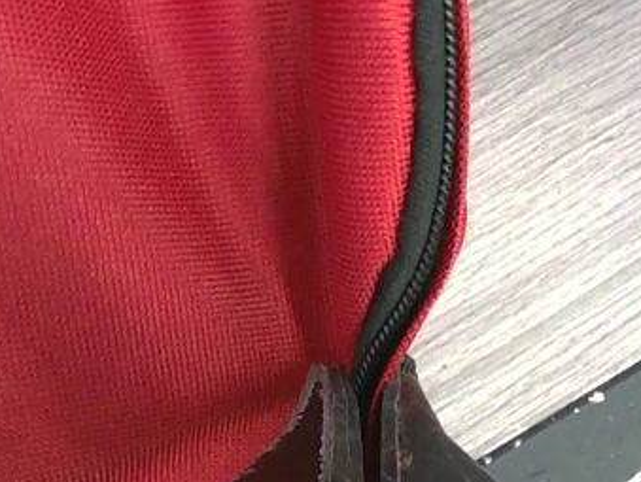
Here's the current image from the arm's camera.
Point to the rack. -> Can't see any rack
